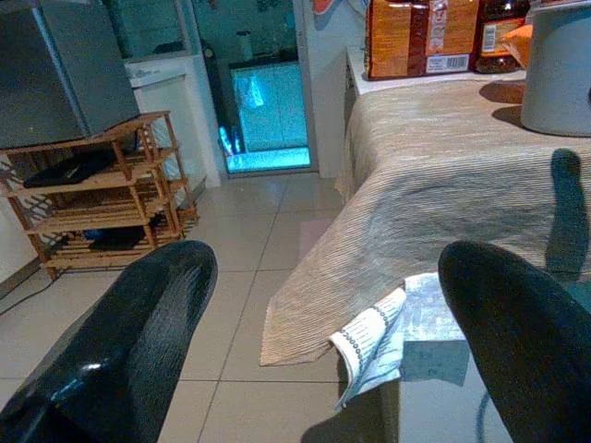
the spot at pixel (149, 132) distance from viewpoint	1.430m.
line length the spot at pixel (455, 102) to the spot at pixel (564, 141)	0.163m.
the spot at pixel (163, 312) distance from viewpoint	0.070m.
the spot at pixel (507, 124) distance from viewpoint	0.301m.
